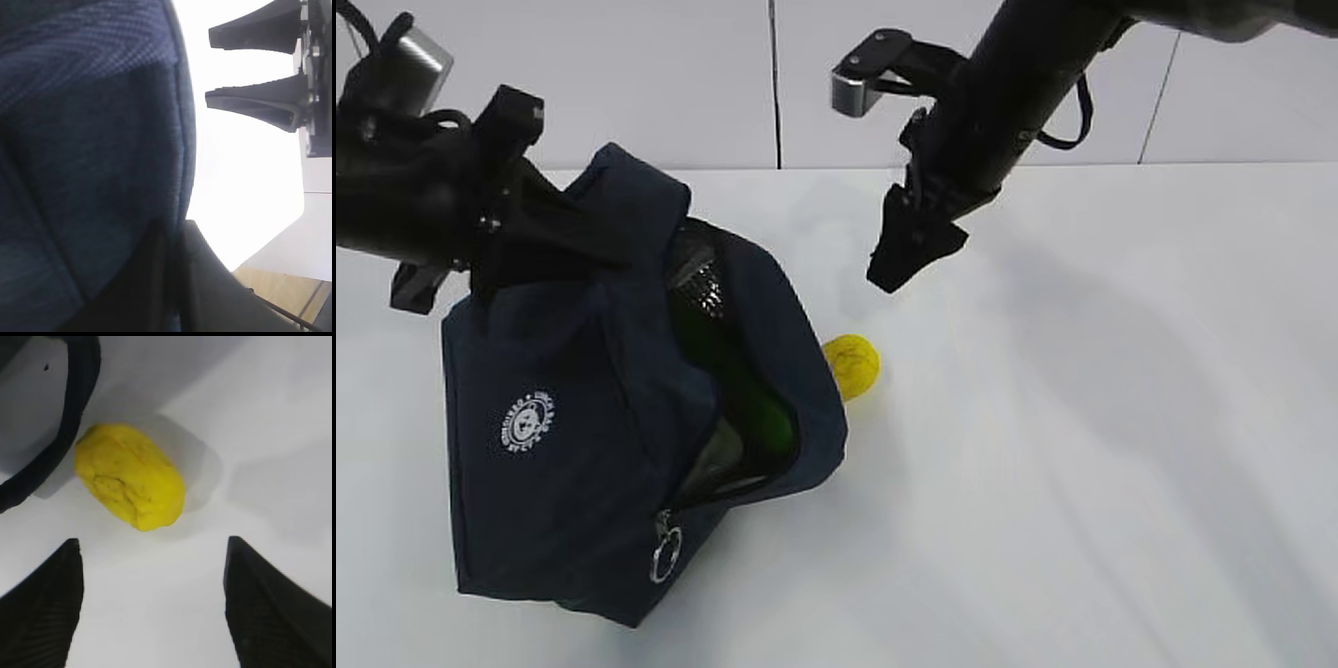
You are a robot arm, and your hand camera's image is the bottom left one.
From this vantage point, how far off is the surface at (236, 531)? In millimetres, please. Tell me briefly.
In this image, the depth of the surface at (236, 531) is roughly 236 millimetres.
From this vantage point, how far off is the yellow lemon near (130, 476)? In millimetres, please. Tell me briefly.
In this image, the depth of the yellow lemon near (130, 476) is roughly 199 millimetres.
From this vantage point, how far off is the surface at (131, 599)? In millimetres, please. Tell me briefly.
In this image, the depth of the surface at (131, 599) is roughly 240 millimetres.
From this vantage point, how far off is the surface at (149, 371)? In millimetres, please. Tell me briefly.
In this image, the depth of the surface at (149, 371) is roughly 241 millimetres.
